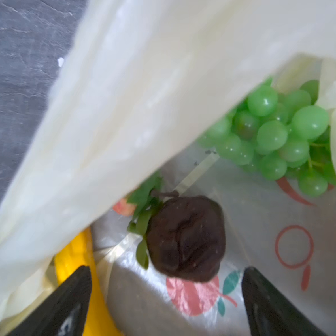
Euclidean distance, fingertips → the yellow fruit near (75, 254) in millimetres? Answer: 80
